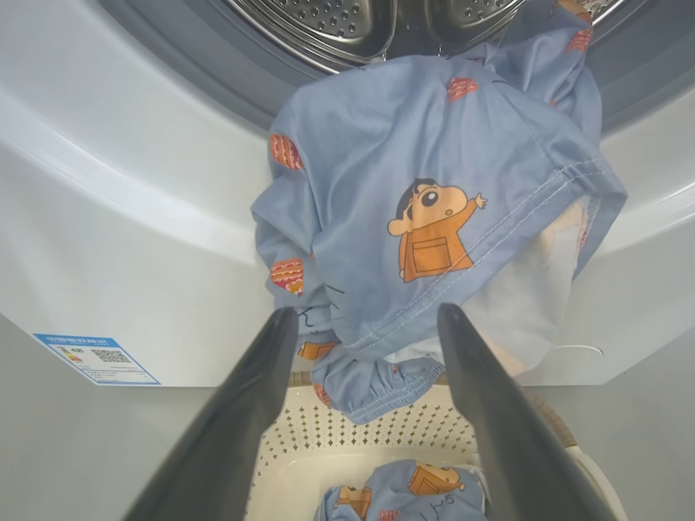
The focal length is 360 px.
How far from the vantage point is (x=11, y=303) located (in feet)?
0.92

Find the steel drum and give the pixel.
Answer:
(341, 22)

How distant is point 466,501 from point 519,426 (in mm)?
303

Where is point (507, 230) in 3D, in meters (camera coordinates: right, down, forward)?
(0.073, -0.014, 0.158)

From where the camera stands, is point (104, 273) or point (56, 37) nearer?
point (56, 37)

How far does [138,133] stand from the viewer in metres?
0.19

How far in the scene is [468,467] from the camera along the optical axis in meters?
0.35

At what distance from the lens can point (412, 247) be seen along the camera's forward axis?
0.550 feet

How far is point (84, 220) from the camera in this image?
0.692 ft

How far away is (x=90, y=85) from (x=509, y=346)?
9.62 inches

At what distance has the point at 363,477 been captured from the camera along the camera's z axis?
0.36 meters

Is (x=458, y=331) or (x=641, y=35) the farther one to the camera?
(x=641, y=35)

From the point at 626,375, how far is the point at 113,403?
626mm

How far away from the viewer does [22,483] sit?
14.66 inches

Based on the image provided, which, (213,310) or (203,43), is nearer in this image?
(203,43)

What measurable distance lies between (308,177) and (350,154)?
2.3 centimetres

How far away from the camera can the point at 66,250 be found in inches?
9.06

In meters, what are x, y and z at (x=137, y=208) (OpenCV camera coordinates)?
(-0.118, -0.029, 0.209)
